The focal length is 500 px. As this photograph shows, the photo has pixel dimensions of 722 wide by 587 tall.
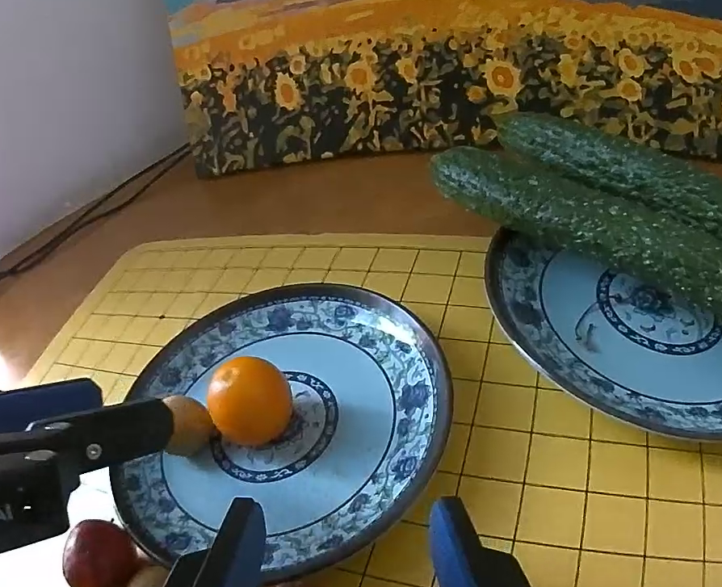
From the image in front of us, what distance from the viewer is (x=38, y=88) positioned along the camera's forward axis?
410mm

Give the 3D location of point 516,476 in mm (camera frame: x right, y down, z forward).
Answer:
(56, 64, 163)

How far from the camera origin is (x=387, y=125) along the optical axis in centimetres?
38.3

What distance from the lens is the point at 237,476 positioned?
0.181m

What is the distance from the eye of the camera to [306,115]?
395 mm

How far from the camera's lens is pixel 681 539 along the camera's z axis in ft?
0.421

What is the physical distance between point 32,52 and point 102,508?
46.4 cm

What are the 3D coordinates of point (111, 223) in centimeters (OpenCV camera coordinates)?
(-23.4, -7.5, 42.9)

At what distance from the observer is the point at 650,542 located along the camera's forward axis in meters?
0.131

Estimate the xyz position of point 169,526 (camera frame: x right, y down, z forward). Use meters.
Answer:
(-0.074, 0.086, 0.164)

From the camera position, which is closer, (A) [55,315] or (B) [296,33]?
(A) [55,315]

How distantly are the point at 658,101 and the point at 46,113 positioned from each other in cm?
56.6

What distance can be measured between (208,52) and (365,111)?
0.151 m

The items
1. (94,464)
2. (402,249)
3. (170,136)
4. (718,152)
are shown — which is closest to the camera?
(94,464)

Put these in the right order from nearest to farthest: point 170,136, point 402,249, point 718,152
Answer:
point 402,249, point 718,152, point 170,136

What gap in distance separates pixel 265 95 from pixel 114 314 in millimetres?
220

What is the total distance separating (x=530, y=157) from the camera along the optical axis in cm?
26.4

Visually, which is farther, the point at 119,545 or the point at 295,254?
the point at 295,254

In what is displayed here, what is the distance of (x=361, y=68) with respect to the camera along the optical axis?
1.213 ft

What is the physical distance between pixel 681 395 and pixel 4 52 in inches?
24.00

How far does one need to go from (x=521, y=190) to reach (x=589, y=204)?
3.2 centimetres

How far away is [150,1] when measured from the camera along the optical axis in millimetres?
416

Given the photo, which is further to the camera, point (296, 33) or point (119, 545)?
point (296, 33)
